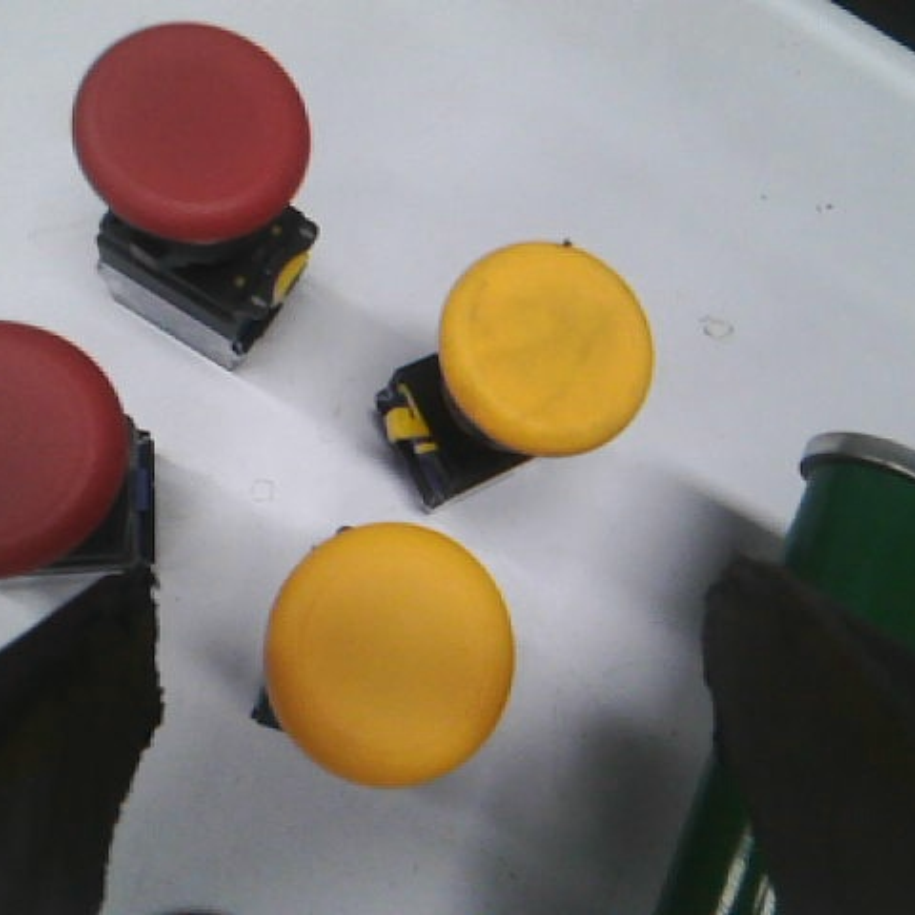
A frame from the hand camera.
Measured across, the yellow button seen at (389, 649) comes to 1.5 inches.
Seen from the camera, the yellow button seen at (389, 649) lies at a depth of 5.5 inches.
